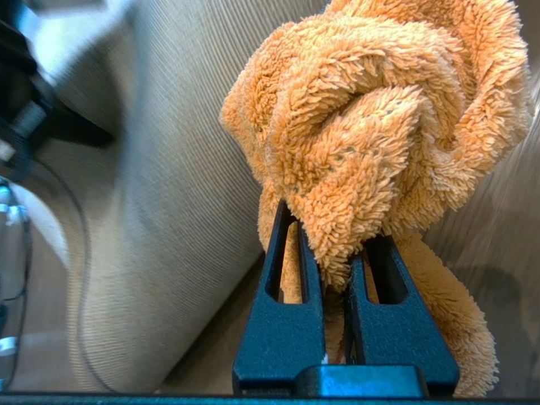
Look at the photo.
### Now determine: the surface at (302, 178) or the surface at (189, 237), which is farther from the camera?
The surface at (189, 237).

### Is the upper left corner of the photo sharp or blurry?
Blurry

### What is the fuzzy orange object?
A fluffy cloth or towel

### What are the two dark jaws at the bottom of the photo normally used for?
They are used to grip and hold objects.

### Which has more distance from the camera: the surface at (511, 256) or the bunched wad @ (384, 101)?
The surface at (511, 256).

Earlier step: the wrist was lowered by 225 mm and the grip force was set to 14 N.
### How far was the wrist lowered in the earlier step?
225 mm

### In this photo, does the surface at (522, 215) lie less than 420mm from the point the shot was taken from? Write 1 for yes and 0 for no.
1

